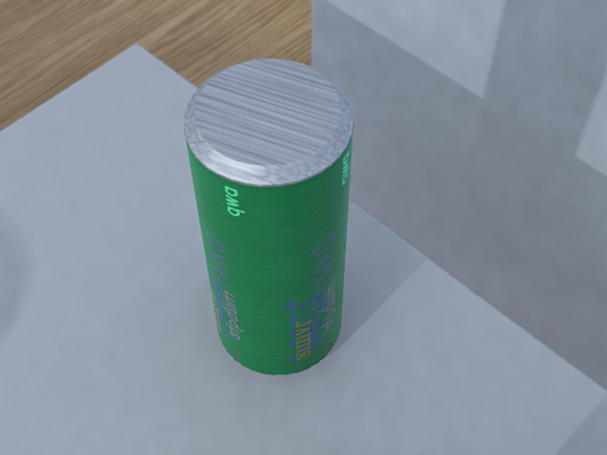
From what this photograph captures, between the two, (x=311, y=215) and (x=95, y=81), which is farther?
(x=95, y=81)

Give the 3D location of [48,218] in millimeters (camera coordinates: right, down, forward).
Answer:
(-119, -4, 418)

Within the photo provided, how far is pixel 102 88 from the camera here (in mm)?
467

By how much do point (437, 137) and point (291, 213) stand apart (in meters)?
0.345

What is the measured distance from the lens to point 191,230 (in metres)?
0.413

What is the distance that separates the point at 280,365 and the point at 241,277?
64 millimetres

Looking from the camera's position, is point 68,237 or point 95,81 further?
point 95,81

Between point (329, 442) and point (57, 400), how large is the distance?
11.2cm

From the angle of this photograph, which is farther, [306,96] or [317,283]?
[317,283]

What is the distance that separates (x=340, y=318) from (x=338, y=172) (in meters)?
0.103

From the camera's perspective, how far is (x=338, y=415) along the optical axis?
36.0 cm

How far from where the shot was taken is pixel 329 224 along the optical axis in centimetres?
29.3

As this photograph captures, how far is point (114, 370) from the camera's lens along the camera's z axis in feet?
1.220

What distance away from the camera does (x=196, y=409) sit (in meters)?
0.361

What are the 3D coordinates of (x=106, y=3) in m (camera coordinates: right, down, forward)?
(-0.398, -0.454, 1.805)

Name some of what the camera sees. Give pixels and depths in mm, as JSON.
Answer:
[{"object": "can", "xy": [273, 209], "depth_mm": 273}]

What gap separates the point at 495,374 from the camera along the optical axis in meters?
0.370

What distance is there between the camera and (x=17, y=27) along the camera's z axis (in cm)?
176.3
